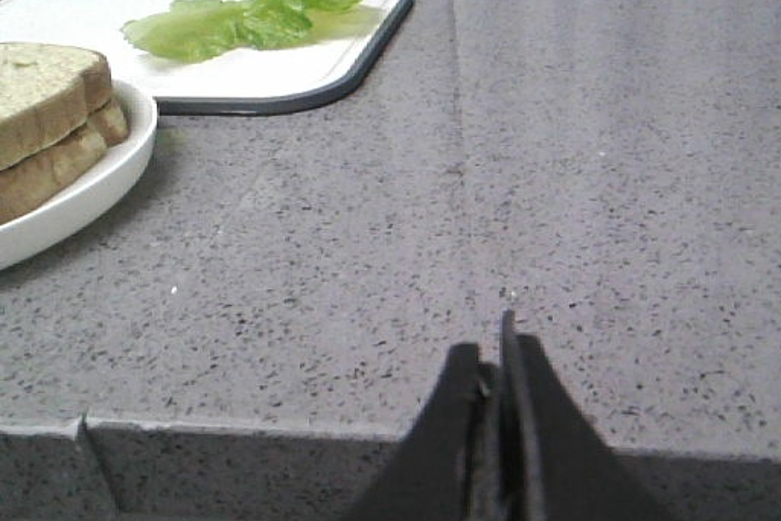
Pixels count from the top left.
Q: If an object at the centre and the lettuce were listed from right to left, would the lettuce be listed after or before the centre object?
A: After.
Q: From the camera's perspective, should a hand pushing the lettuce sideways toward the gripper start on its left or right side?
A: Left.
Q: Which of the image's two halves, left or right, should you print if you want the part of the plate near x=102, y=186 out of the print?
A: Right.
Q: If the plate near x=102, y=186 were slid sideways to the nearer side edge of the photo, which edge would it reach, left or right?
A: Left.
